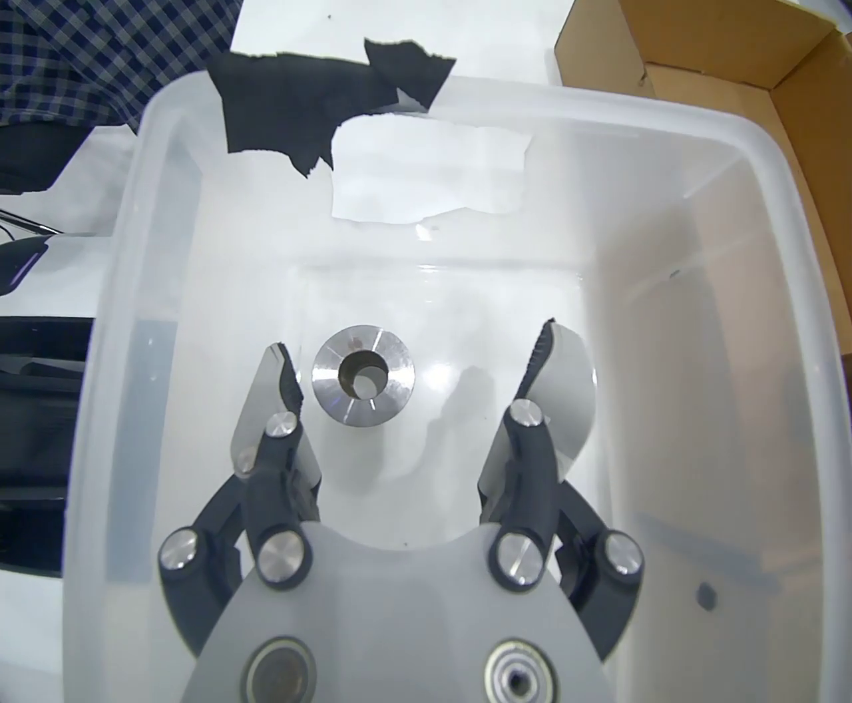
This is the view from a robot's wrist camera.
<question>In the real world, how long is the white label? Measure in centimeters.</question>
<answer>6.9 centimetres</answer>
